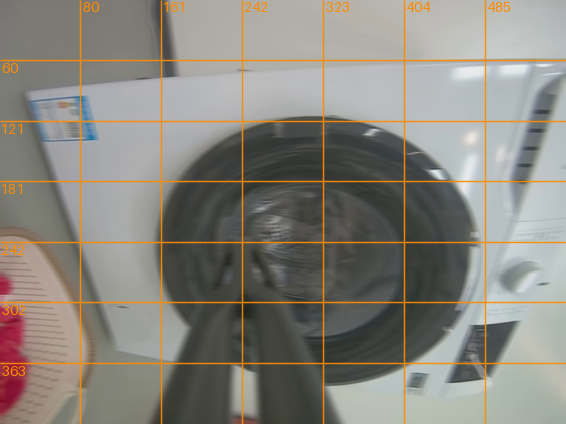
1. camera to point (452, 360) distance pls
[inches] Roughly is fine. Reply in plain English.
Close to 20 inches.
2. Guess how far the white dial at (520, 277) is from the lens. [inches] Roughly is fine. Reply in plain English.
Looks like 17 inches.
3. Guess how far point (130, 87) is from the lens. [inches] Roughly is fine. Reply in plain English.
Close to 15 inches.
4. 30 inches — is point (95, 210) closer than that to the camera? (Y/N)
Y.
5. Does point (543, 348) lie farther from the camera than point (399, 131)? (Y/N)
Y.
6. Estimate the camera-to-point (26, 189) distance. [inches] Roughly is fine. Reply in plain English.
16 inches, roughly.
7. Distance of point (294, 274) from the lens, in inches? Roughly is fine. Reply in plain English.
It's 20 inches away.
